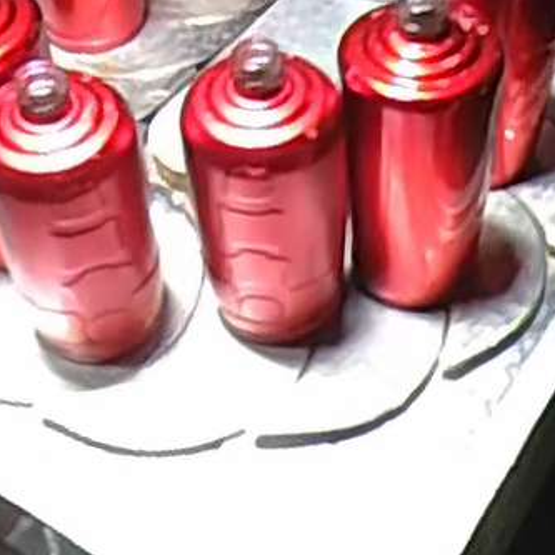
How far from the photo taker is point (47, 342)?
0.669m

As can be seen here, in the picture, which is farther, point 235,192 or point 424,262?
point 424,262

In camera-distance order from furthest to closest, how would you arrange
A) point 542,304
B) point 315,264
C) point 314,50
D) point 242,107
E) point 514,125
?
point 314,50
point 514,125
point 542,304
point 315,264
point 242,107

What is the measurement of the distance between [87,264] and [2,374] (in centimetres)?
12.2

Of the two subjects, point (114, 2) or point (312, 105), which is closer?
point (312, 105)

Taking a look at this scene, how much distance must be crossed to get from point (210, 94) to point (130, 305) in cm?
14.8

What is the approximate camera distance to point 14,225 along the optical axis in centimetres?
57.1

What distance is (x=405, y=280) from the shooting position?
0.720 m

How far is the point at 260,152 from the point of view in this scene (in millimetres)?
551

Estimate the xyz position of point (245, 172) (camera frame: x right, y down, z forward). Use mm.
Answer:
(-15, -50, 552)

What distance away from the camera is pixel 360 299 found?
68.8cm

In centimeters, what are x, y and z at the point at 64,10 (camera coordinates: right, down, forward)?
(-15.9, -19.8, 85.6)

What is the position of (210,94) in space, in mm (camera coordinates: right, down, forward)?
(-33, -90, 564)

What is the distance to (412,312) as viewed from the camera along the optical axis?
0.679 meters

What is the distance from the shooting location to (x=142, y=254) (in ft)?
2.068

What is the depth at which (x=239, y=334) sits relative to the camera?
67.3 centimetres

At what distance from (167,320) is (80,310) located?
0.095 m

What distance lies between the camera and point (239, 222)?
58.3cm

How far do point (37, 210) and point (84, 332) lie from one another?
10.2 centimetres

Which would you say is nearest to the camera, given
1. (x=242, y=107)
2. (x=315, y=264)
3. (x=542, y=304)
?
(x=242, y=107)

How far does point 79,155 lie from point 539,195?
0.316 m

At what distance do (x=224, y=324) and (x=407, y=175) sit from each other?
14.1cm

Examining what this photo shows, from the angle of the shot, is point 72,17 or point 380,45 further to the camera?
point 72,17
